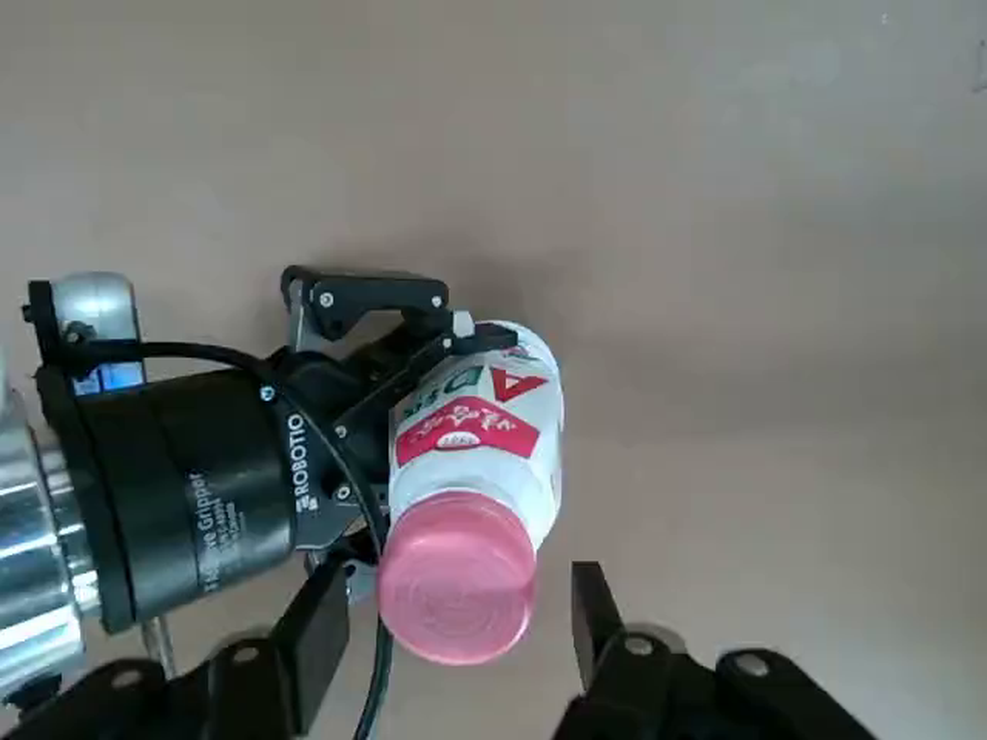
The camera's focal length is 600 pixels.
1. Depth to the tiny round pink screw cap seen at column 458, row 595, please. In cm, please.
Maybe 14 cm.
